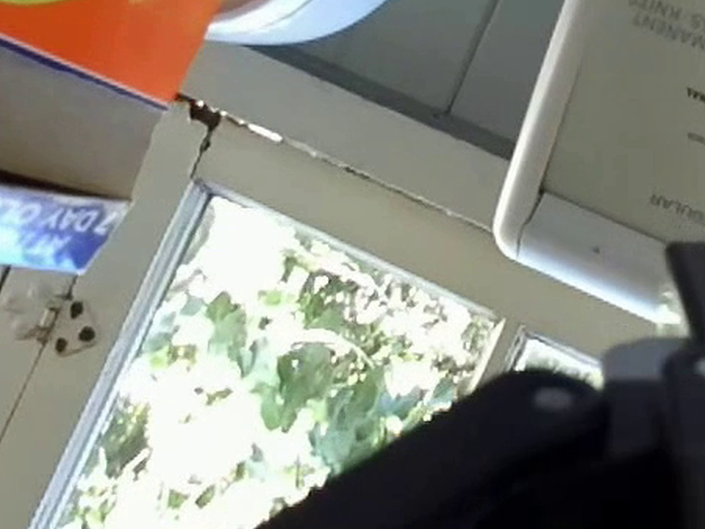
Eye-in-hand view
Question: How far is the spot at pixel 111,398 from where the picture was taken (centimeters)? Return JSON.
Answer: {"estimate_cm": 79.0}

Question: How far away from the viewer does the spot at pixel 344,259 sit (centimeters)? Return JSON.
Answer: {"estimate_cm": 75.8}

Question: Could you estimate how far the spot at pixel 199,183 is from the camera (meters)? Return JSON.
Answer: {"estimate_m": 0.761}

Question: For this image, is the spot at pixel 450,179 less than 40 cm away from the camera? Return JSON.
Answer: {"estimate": false}

